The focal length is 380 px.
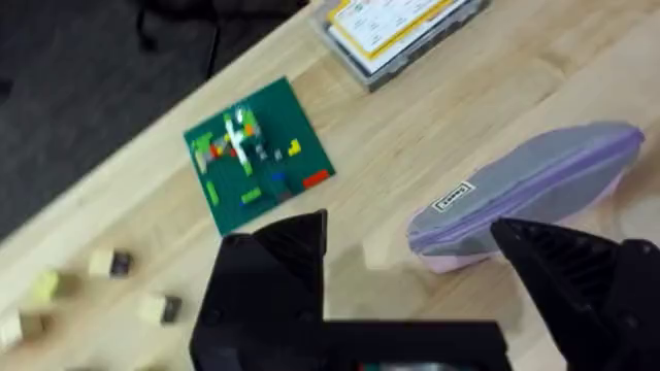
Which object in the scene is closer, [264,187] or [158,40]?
[264,187]

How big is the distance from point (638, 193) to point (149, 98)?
5.563 ft

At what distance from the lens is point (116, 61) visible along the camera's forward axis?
5.664 feet

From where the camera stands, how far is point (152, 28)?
5.700 ft

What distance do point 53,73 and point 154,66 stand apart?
0.584 metres

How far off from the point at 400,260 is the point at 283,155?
0.192 m

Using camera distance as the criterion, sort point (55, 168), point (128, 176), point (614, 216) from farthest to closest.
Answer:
point (55, 168), point (128, 176), point (614, 216)

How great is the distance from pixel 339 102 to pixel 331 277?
220 mm

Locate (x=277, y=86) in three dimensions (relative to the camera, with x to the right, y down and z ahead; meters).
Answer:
(-0.066, -0.140, 0.508)

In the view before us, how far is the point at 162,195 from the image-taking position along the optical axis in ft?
1.651

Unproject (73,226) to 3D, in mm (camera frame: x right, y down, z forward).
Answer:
(-353, 52, 523)

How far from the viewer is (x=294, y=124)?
19.07 inches

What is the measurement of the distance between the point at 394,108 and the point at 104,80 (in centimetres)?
170.6

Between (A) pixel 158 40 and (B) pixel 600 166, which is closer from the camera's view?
(B) pixel 600 166

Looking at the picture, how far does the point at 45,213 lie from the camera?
542 millimetres

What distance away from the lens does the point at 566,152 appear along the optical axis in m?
0.326

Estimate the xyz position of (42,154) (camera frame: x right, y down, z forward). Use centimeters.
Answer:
(-127.1, -15.7, 167.9)

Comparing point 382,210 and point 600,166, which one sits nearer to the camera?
point 600,166

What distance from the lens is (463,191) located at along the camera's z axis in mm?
355

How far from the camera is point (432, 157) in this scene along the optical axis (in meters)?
0.434

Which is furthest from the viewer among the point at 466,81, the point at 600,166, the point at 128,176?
the point at 128,176

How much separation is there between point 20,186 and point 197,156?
1650 millimetres

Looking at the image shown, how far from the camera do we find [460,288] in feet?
1.272
